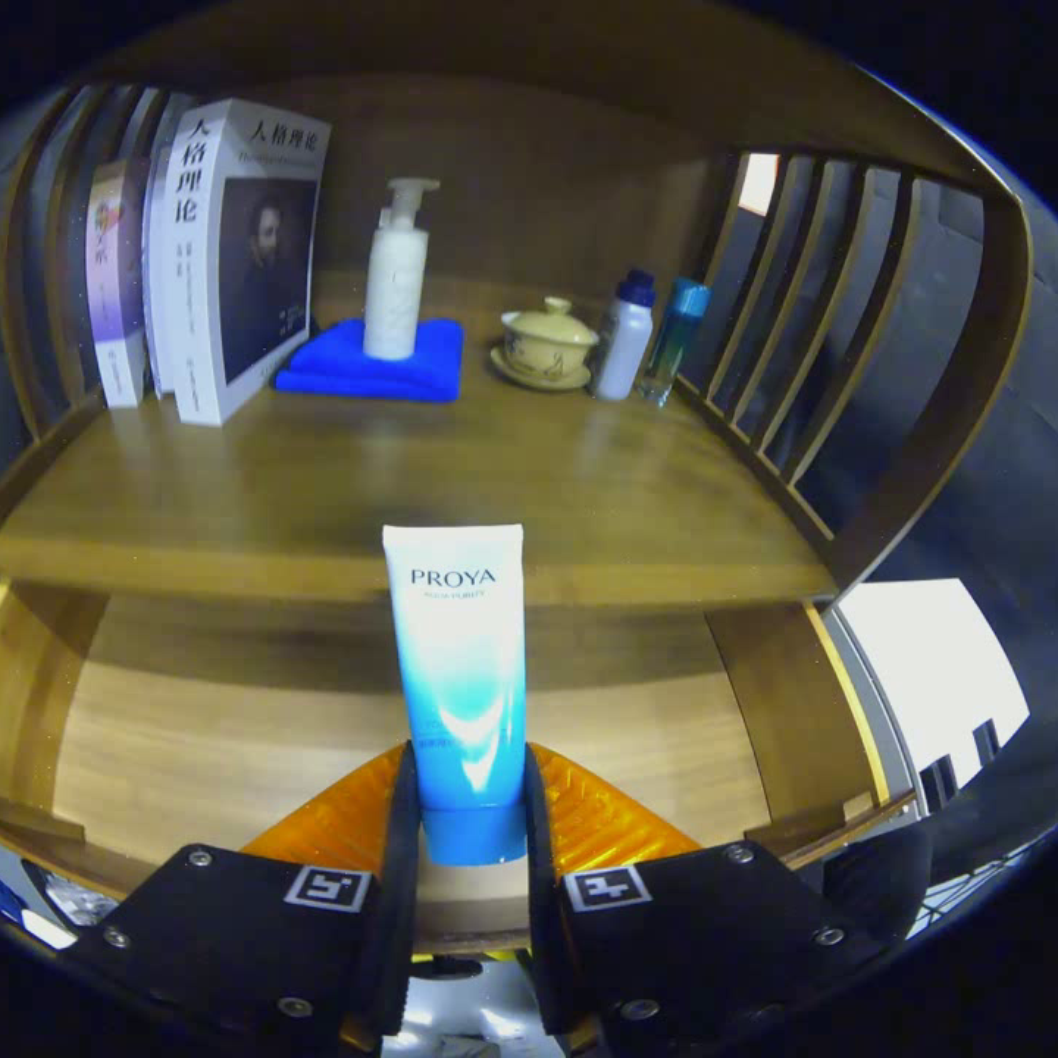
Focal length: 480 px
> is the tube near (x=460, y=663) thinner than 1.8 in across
Yes.
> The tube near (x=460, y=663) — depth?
11.5 cm.
